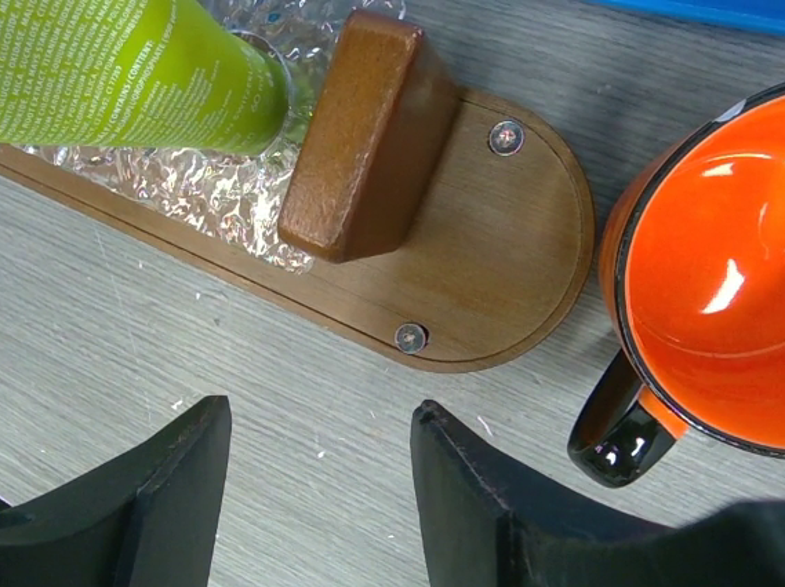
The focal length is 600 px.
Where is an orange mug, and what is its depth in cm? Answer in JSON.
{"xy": [759, 254], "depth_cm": 20.3}
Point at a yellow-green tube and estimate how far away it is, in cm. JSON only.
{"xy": [40, 72], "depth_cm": 9.9}
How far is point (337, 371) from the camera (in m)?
0.270
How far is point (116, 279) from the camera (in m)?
0.301
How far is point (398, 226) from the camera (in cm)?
19.7
